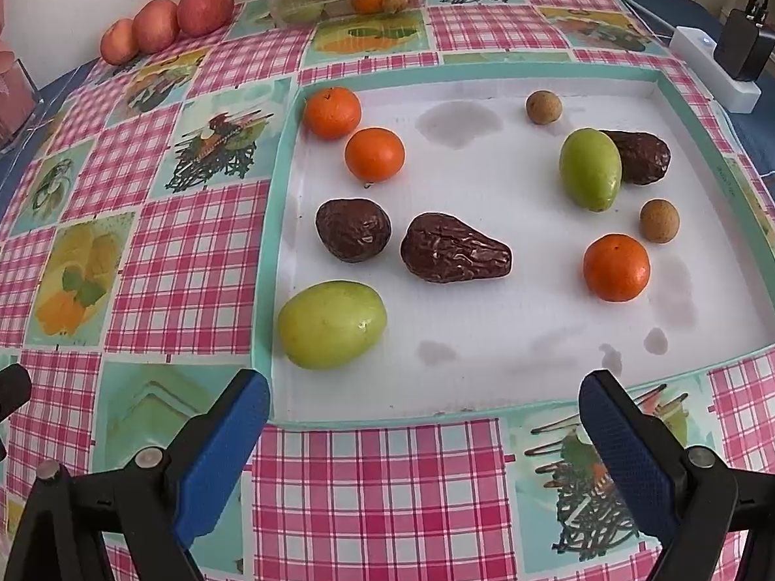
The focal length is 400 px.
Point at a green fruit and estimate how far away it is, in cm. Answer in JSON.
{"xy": [327, 325], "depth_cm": 16.6}
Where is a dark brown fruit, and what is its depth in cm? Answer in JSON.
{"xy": [443, 248], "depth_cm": 18.9}
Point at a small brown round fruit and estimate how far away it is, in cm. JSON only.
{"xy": [660, 222], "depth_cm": 20.0}
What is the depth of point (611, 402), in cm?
8.6
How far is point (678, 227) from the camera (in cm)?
19.9
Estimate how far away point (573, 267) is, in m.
0.21
